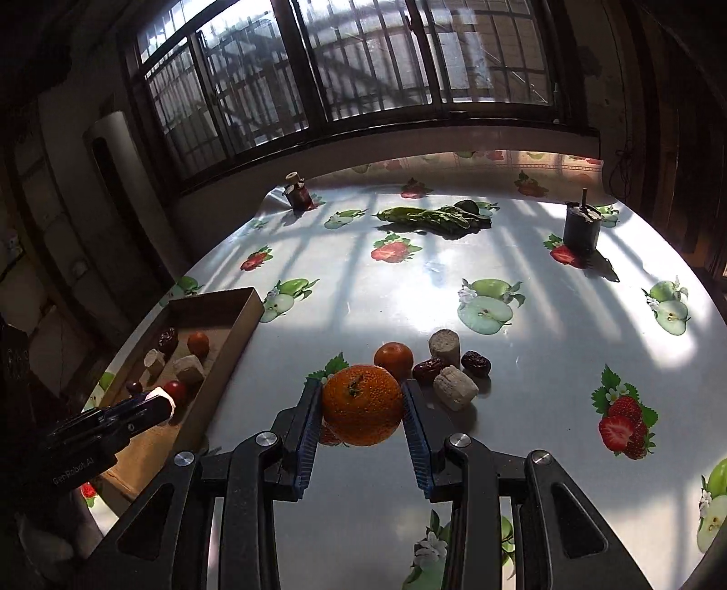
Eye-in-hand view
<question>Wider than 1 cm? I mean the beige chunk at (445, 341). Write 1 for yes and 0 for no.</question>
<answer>1</answer>
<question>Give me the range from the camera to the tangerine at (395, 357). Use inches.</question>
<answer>8.7 in</answer>
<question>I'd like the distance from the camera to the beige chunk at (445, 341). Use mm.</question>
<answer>225 mm</answer>
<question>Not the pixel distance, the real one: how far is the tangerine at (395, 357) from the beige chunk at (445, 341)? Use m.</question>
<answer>0.045 m</answer>
